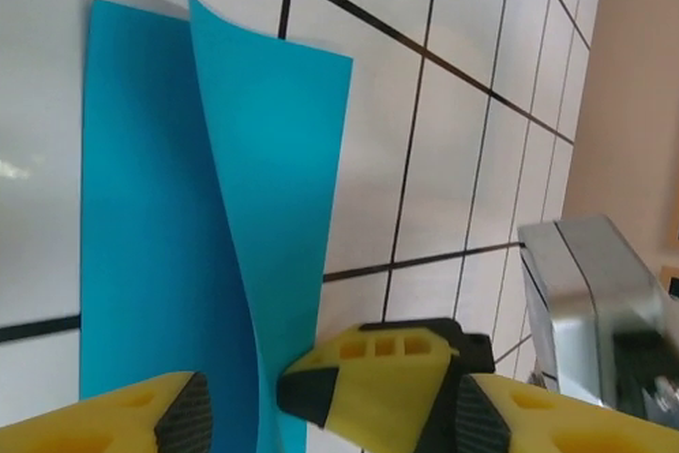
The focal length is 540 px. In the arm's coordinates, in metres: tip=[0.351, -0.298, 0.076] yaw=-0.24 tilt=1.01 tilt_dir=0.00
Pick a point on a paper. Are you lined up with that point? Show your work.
Paper: at (152, 212)
Going straight down, the gripper lands at: (103, 307)
Error right in the image ≈ 0.016 m
Error up in the image ≈ 0.019 m
Image right, in the arm's axes = (cos(yaw), sin(yaw)) = (cos(-0.24), sin(-0.24)) = (0.971, -0.238)
Image up, in the arm's axes = (-sin(yaw), cos(yaw)) = (0.238, 0.971)
Move = error right · image right + error up · image up = 0.016 · (0.971, -0.238) + 0.019 · (0.238, 0.971) = (0.020, 0.015) m
New position = tip + move = (0.351, -0.298) + (0.020, 0.015) = (0.371, -0.283) m
Length of the move = √(0.020² + 0.015²) = 0.025 m
Lined up (within 0.02 m)? 0.025 ≥ 0.02, so no
